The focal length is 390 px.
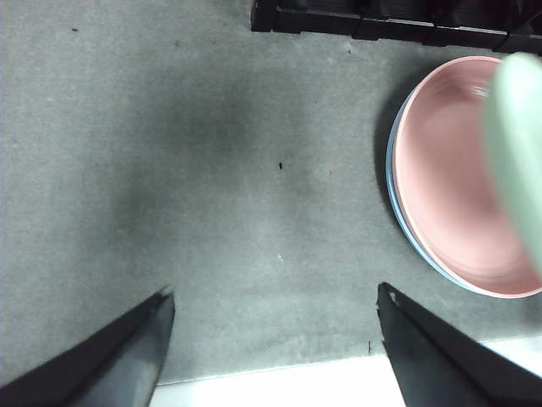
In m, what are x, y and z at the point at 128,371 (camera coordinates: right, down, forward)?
(-0.034, 0.040, 0.093)

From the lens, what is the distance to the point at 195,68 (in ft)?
0.992

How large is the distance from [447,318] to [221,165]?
22.3 centimetres

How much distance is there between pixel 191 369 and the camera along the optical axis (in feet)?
0.880

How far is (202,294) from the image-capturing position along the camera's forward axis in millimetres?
278

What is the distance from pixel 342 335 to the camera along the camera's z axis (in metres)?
0.296

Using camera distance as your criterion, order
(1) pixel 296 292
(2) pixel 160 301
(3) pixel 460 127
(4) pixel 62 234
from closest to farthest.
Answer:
1. (2) pixel 160 301
2. (4) pixel 62 234
3. (1) pixel 296 292
4. (3) pixel 460 127

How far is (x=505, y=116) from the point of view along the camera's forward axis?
0.771 feet

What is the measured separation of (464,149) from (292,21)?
0.608 ft

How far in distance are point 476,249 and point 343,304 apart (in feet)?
0.414

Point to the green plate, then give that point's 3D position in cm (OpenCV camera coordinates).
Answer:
(518,144), at (14.7, -3.5, 22.9)

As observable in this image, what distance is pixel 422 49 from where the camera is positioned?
35.5 centimetres

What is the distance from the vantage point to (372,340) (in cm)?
30.1

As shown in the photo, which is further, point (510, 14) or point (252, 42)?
point (510, 14)

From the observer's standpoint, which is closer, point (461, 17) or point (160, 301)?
point (160, 301)

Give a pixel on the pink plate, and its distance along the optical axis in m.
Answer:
(448, 186), 0.332 m

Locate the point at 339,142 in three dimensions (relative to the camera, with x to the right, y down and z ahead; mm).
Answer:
(57, -51, 321)

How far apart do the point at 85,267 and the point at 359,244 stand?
20.2cm

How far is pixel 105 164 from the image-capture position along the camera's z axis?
277 mm

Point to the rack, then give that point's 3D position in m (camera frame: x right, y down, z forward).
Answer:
(381, 20), at (0.092, -0.153, 0.323)
